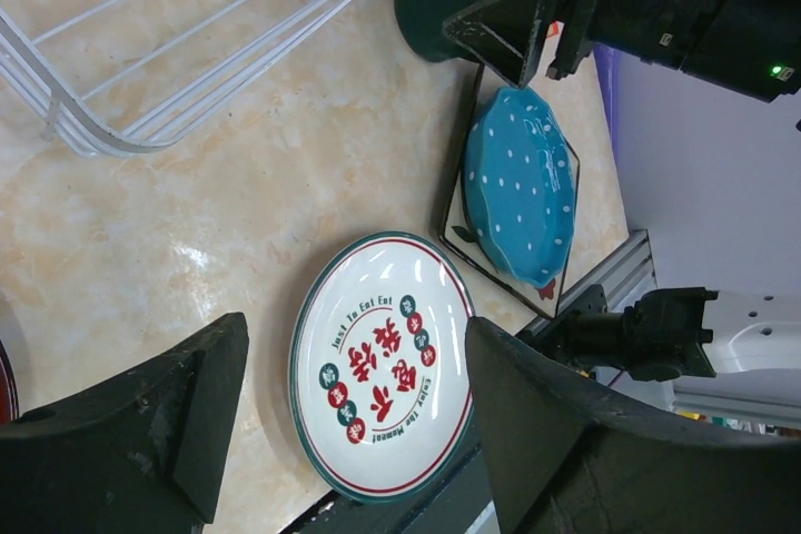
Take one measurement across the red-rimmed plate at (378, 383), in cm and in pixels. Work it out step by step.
Physical size ≈ 19.3 cm
Edges: (377, 501), (383, 233)
Size in the image = √((383 − 377)² + (501 − 233)²) = 268 px
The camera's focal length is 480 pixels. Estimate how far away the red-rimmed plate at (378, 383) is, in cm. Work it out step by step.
Depth = focal length × physical size ÷ size in the image = 480 × 19.3 ÷ 268 = 34.6 cm
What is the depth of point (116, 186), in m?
0.261
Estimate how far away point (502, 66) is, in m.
0.340
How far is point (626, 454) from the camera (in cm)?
6.0
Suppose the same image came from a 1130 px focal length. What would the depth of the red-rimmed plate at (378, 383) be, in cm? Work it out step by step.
Depth = focal length × physical size ÷ size in the image = 1130 × 19.3 ÷ 268 = 81.4 cm
